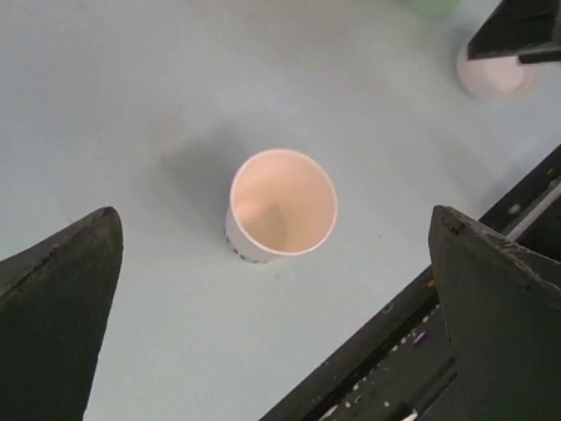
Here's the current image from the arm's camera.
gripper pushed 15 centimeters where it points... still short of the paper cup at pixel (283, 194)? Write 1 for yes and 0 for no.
1
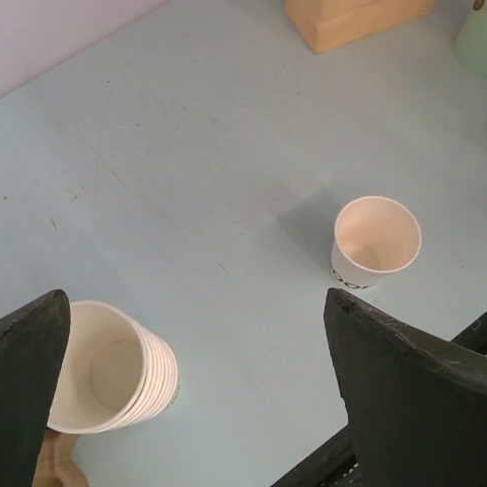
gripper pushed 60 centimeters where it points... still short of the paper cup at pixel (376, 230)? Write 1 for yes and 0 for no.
0
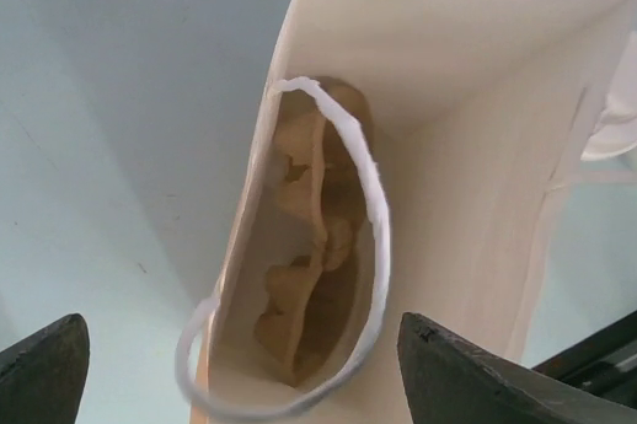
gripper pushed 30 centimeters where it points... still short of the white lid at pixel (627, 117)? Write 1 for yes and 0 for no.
0
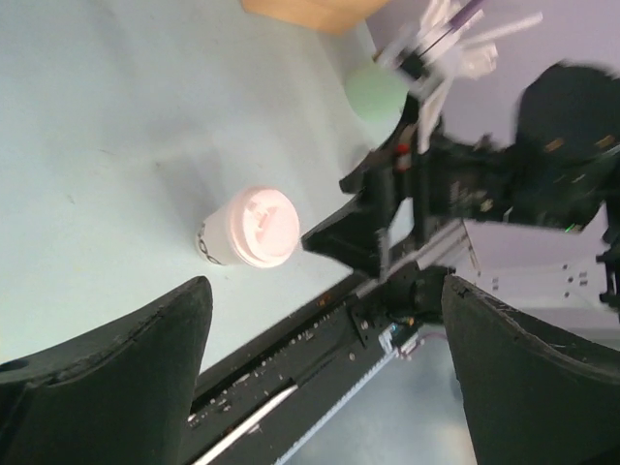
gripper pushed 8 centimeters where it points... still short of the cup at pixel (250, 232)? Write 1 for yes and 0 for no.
1
